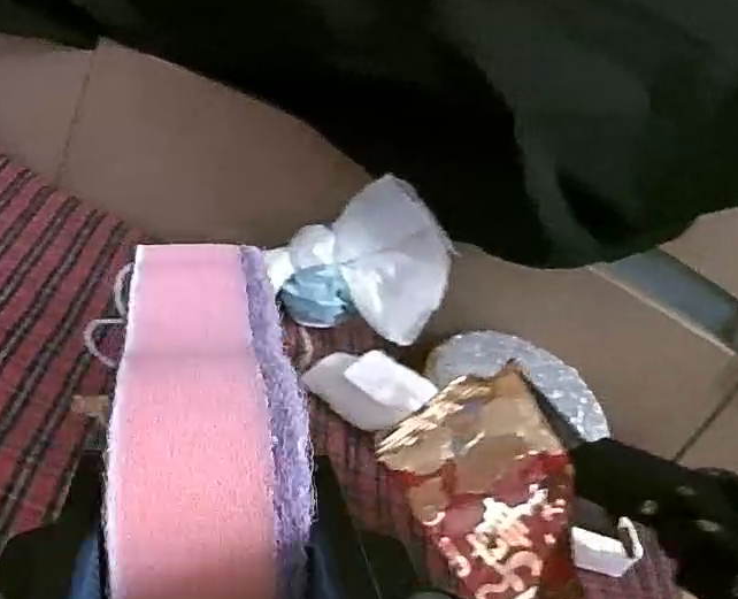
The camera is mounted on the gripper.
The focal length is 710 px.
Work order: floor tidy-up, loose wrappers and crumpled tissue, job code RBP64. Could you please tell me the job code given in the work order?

RBP64

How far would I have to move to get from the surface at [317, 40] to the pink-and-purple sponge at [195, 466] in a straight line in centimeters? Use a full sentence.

The estimated distance from the pink-and-purple sponge at [195, 466] to the surface at [317, 40] is 24.9 centimeters.

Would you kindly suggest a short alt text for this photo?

Gripper above litter on striped cloth

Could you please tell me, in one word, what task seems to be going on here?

Cleanup

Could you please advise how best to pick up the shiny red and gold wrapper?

Pinch it gently by an edge

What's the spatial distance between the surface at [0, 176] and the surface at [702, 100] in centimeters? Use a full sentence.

A straight line from the surface at [0, 176] to the surface at [702, 100] would be 37.0 centimeters long.

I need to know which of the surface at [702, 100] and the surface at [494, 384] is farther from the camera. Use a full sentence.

Looking at the surface at [702, 100] and the surface at [494, 384], the one further back is the surface at [702, 100].

